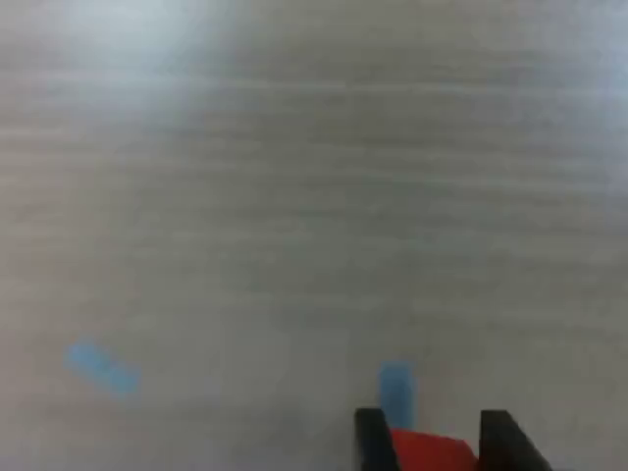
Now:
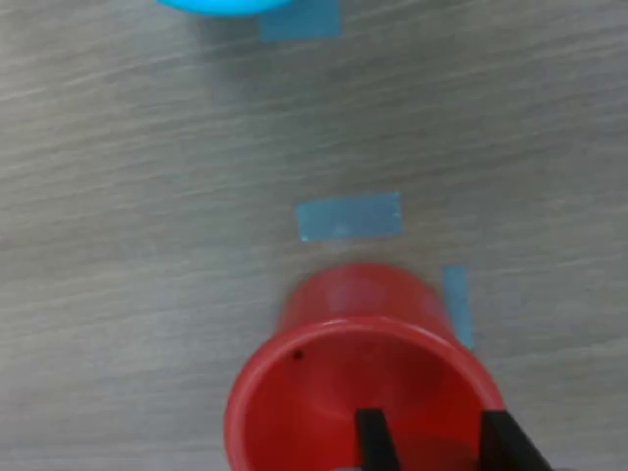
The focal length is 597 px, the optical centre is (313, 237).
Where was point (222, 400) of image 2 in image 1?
out of view
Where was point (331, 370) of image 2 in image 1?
out of view
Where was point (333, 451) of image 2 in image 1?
out of view
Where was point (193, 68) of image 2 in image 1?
out of view
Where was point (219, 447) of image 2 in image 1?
out of view
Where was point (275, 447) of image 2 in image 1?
out of view
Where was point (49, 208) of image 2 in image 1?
out of view
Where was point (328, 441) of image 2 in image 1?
out of view
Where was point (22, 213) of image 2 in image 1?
out of view
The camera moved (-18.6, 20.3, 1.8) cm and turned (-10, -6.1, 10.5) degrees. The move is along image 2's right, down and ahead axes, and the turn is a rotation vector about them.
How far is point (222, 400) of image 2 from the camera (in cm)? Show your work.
Match in image 1: out of view, so can't triangulate
Depth by eye ≈ 28.9 cm
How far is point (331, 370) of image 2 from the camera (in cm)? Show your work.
Match in image 1: out of view, so can't triangulate
Depth by eye ≈ 26.8 cm
